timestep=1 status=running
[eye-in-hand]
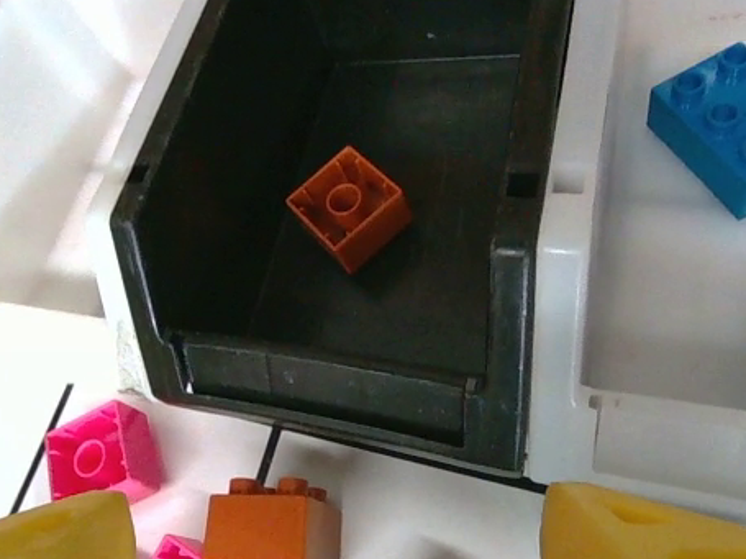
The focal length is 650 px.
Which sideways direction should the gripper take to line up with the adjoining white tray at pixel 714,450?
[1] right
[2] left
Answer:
1
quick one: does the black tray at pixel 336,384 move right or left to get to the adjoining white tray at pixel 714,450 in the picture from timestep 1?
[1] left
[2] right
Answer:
2
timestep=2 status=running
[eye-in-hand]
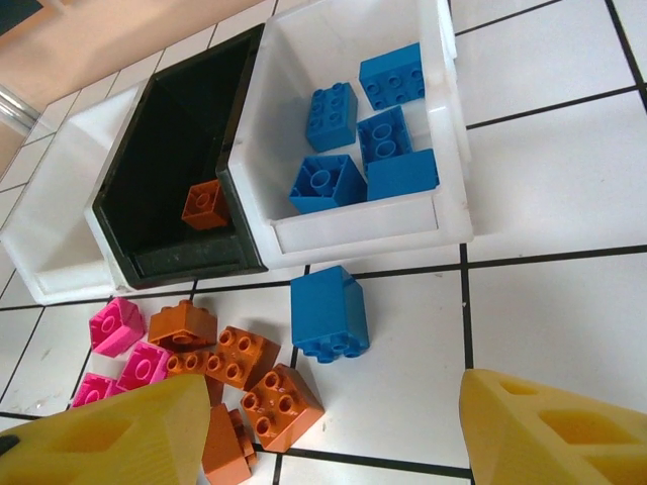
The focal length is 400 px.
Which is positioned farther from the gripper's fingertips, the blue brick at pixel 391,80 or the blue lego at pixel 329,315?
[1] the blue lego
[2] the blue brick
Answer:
2
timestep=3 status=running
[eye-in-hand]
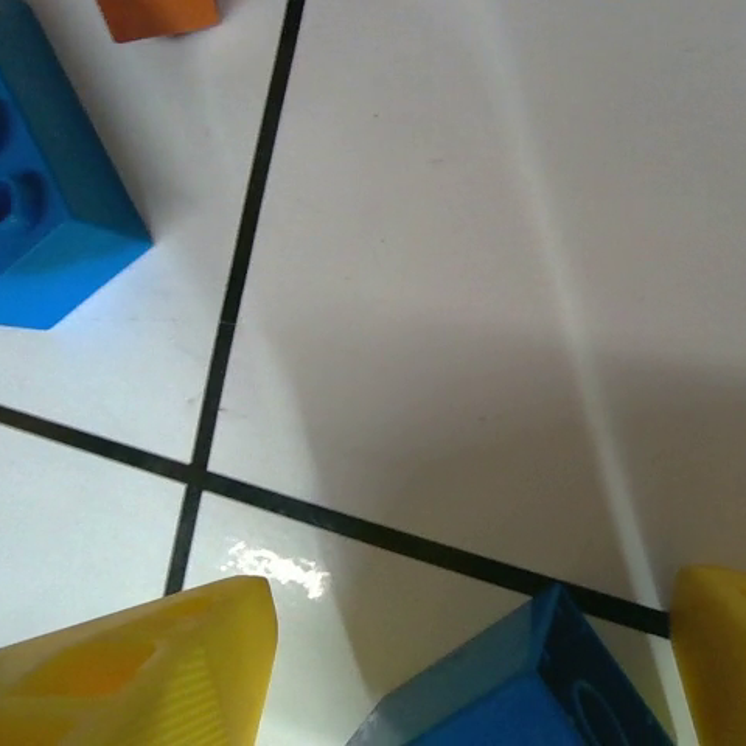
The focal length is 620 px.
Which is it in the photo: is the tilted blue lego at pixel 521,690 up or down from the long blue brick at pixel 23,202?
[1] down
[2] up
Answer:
1
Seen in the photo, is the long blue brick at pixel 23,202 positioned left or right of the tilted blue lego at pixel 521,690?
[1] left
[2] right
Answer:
1
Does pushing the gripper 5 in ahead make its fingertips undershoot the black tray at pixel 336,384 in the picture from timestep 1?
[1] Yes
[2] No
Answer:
2
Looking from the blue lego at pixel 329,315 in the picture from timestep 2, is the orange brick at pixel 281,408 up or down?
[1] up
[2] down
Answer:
2
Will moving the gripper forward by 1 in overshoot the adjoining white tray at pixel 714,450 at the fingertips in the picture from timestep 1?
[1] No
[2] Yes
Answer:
1
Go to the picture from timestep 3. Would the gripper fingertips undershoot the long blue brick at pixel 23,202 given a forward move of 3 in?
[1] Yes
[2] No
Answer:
2
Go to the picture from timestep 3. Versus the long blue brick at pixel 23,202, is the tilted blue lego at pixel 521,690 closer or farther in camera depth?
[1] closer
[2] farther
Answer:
1
